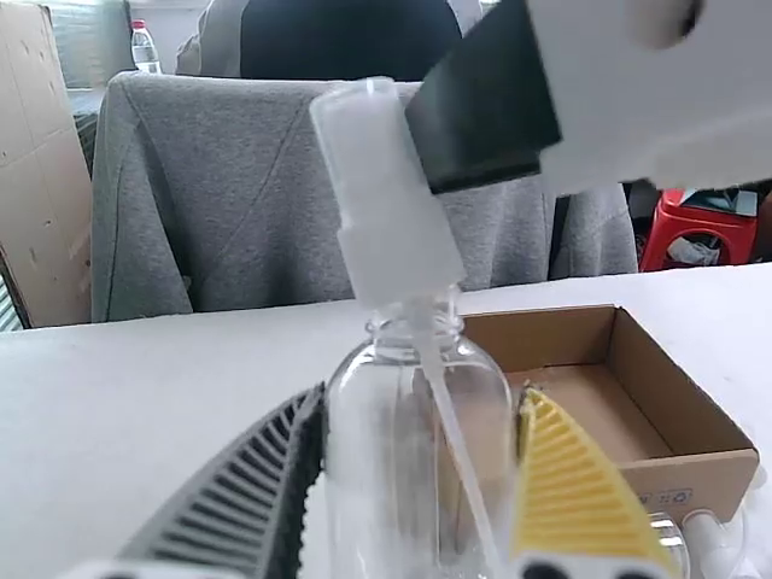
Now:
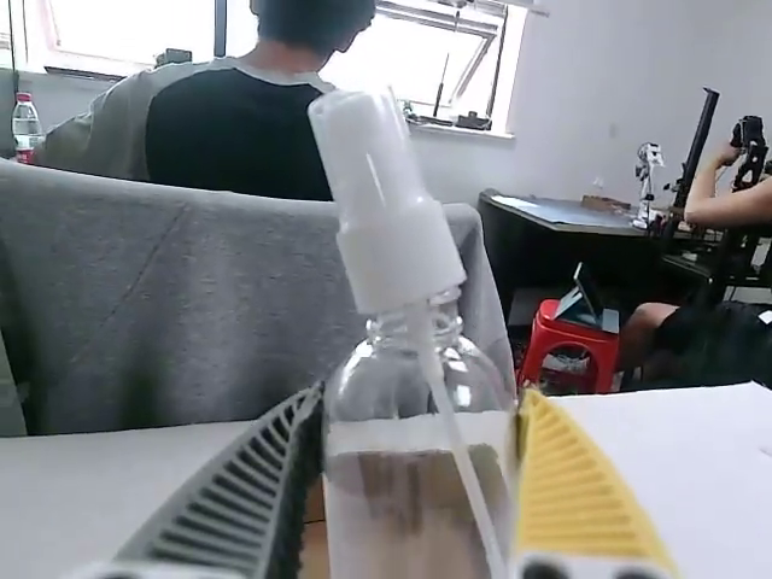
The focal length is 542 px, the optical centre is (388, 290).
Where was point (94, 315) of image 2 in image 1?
[237, 208]
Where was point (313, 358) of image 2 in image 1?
hidden
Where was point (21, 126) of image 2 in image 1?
[139, 53]
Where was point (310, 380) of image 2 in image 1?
hidden
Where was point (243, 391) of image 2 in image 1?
hidden
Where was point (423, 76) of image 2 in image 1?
out of view
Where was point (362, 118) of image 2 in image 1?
moved
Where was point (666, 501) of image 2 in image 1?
out of view
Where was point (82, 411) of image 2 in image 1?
[235, 295]
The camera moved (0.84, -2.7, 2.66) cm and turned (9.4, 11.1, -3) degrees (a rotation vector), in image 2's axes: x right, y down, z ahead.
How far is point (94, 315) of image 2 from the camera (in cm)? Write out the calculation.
Match in image 1: (237, 208)
Lens distortion: small
Corrected for the turn = (237, 208) rotated by (-9.4, -11.1, 3) degrees = (121, 284)
Parallax in y = 284 - 315 = -31 px
Pixels from centre = 284 - 290 = -6 px
Depth = (focal length * move down - pixels from centre * move ahead) / parallax = (542 * (-2.7) - (-6) * 2.66) / (-31) = (-1463.4 - (-15.96)) / (-31) = -1447.44 / (-31) = 46.7 cm
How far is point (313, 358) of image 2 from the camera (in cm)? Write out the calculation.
Match in image 1: hidden, so can't triangulate
Estimated depth ~ 52.2 cm
